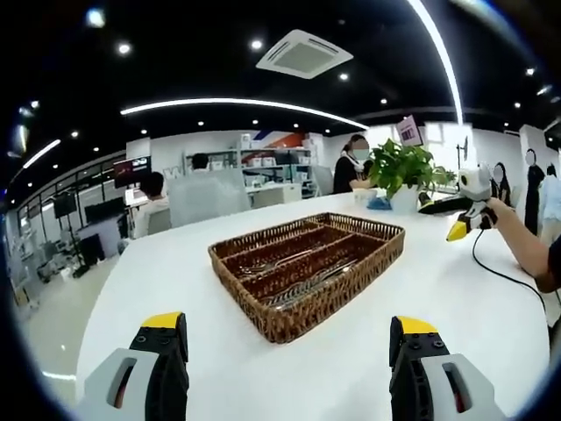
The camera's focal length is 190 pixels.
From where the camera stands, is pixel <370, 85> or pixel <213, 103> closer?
Pixel <370, 85>.
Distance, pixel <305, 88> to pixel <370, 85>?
134 cm.
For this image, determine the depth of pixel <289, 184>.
320 cm.
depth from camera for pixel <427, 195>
68 cm.
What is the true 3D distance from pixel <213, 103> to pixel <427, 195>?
433 cm.
